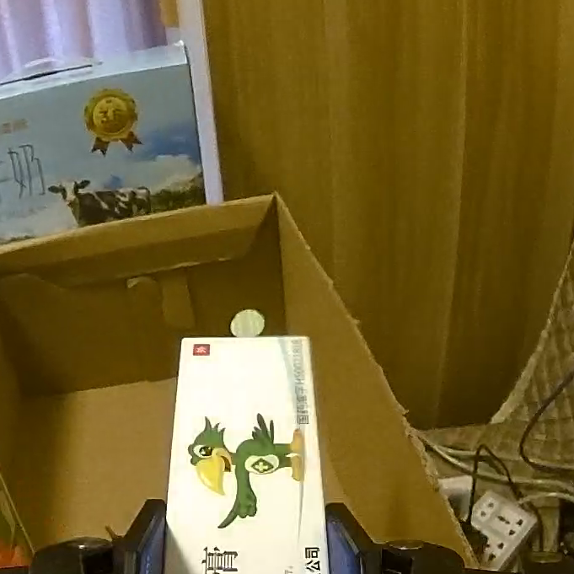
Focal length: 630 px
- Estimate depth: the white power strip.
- roughly 671 mm
